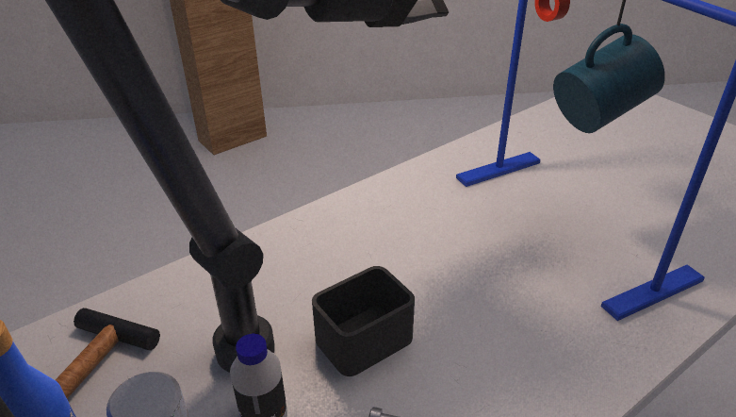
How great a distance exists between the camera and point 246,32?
2.555 m

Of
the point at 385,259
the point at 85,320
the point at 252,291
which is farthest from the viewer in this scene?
the point at 385,259

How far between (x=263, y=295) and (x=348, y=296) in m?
0.136

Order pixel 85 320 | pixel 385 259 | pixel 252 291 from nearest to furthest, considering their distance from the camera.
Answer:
pixel 252 291, pixel 85 320, pixel 385 259

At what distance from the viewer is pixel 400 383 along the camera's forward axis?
0.710 meters

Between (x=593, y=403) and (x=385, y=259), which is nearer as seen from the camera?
(x=593, y=403)

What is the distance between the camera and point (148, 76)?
1.588 feet

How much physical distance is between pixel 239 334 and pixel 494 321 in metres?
0.325

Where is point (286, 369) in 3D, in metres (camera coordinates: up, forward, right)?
(-0.194, 0.728, -0.098)

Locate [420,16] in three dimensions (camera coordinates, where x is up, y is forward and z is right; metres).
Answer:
(0.235, 0.745, 0.065)

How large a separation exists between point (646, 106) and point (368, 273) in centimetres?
82.3

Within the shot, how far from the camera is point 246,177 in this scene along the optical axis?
259.9 centimetres

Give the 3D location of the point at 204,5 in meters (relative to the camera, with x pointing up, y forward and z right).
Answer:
(0.798, 2.387, -0.645)

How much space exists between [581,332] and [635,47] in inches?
14.50

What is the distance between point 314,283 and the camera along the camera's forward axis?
0.847 m

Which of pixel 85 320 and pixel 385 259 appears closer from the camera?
pixel 85 320

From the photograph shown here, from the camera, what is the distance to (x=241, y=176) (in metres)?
2.605

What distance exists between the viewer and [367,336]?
2.273 feet

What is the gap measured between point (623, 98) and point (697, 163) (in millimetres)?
124

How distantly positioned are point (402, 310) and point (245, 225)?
1700mm

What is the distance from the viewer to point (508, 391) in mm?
699

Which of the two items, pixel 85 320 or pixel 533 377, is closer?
pixel 533 377

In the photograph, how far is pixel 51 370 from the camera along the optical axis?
730 mm
